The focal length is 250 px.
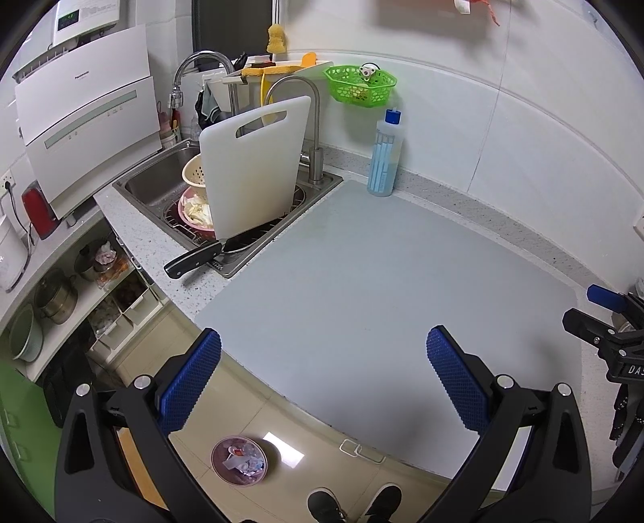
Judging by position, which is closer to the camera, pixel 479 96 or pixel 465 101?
pixel 479 96

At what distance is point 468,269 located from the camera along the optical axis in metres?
0.427

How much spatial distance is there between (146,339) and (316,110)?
4.686 feet

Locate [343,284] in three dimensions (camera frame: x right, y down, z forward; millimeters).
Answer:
(36, 39, 398)

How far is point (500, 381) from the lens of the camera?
0.062m

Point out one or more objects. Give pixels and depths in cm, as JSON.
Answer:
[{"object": "blue soap bottle", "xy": [386, 155], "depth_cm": 49.5}, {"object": "green basket", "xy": [360, 87], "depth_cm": 39.7}, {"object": "leaning white cutting board", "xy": [252, 169], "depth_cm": 39.4}, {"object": "round pink bin", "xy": [239, 462], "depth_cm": 69.9}, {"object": "sink", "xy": [161, 181], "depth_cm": 81.1}, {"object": "black-handled knife", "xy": [193, 260], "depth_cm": 37.0}]

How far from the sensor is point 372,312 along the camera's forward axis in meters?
0.363

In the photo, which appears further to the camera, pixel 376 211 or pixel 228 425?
pixel 228 425

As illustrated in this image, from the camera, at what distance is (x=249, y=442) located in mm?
691

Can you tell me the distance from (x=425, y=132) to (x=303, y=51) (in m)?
0.386

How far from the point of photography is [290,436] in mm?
864

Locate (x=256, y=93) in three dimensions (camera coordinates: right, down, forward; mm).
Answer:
(-210, -541, 644)

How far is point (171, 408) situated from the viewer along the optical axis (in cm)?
6.0

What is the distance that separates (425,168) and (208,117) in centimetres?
70.9

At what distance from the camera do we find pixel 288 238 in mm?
467

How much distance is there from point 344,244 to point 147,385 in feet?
1.373

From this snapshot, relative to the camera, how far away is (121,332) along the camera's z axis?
977mm
